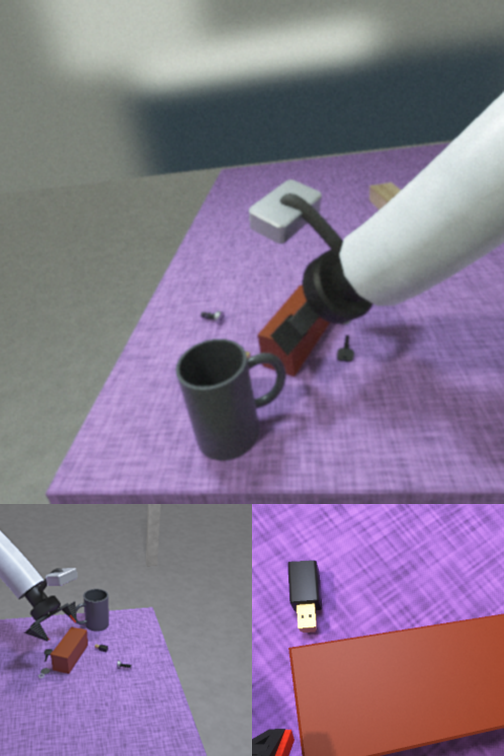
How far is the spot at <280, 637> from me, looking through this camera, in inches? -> 8
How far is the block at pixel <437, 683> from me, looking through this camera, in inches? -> 5
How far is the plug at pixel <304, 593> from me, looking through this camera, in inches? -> 7
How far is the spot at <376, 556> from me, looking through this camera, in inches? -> 8
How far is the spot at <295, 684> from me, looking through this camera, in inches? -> 5
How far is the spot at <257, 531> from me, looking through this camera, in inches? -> 8
